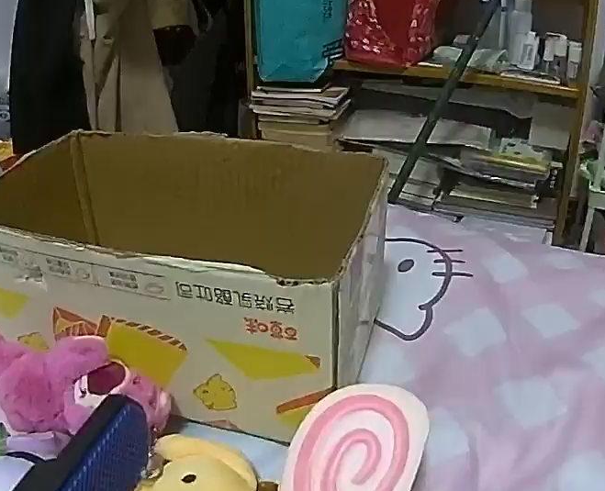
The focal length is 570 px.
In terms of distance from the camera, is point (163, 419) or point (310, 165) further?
point (310, 165)

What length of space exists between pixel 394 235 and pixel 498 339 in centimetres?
15.2

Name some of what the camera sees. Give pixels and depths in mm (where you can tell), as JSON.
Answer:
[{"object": "pink plush bear", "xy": [61, 372], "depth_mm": 270}, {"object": "pink swirl cushion", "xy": [360, 468], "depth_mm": 218}, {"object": "open cardboard box", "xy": [172, 252]}]

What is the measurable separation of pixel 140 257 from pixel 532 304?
0.287 m

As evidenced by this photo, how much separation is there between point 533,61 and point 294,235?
0.833m

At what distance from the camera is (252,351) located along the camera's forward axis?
264 millimetres

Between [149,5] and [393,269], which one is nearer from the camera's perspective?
[393,269]

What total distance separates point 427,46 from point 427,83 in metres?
0.077

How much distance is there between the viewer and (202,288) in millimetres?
251

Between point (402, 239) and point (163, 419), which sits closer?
point (163, 419)

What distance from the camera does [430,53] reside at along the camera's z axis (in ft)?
3.454

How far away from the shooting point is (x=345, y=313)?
10.15 inches

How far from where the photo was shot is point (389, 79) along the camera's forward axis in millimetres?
1099

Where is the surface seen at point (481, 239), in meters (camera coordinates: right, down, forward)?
(0.155, -0.005, 0.477)

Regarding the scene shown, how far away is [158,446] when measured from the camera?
270 mm

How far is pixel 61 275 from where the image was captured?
0.276 metres

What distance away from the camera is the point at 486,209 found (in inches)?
44.55

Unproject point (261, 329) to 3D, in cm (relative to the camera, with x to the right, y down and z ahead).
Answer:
(-1.9, 3.8, 25.5)
